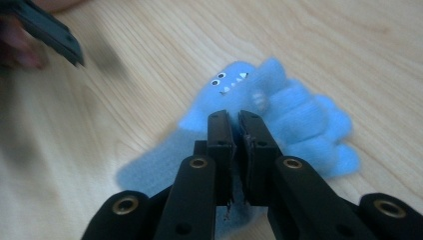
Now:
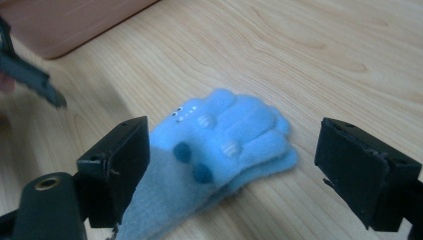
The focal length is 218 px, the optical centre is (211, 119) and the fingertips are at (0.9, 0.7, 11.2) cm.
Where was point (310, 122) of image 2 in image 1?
[372, 121]
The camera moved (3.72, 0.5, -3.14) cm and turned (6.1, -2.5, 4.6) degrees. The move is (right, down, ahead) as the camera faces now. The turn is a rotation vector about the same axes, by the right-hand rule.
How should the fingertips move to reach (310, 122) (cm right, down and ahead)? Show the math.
Same point in image 1: (372, 121)
Lens distortion: small
With the camera's turn undone = (372, 121) rotated by (-6.1, 2.5, -4.6) degrees = (388, 131)
Disparity in x = 388 - 310 = 78 px
Pixels from centre = 388 - 211 = 177 px
Depth = (focal length × move right - pixels from centre × move ahead) / disparity = (218 × 3.72 - 177 × (-3.14)) / 78 = (810.96 - (-555.78)) / 78 = 1366.74 / 78 = 17.5 cm
Right of the camera = (x - centre x) × depth / focal length = (310 - 211) × 17.5 / 218 = 7.9 cm
Down from the camera = (y - centre y) × depth / focal length = (122 - 119) × 17.5 / 218 = 0.2 cm
Offset = (right, down, depth) - fingertips = (7.9, 0.2, 17.5) - (0.9, 0.7, 11.2) = (7.0, -0.5, 6.3) cm
Would closing now pinch that exact spot? no
